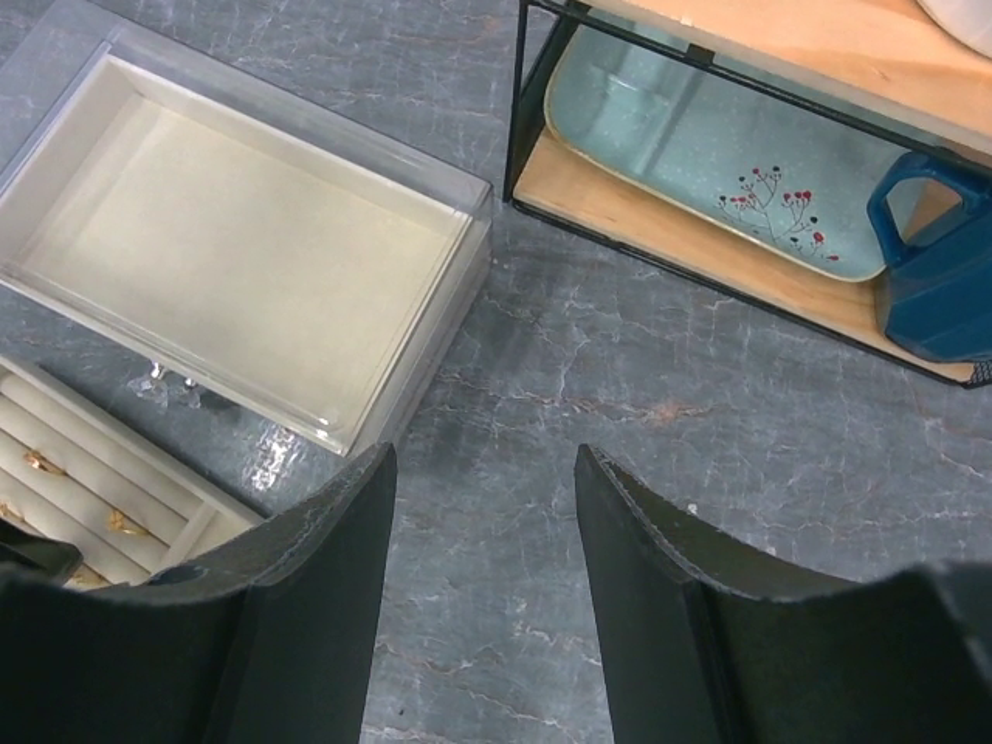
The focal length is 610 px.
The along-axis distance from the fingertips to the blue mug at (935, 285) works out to 13.6 centimetres.
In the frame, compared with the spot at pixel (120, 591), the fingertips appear higher.
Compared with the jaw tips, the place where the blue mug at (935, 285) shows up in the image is higher.
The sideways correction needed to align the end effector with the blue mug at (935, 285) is 21.5 centimetres right.
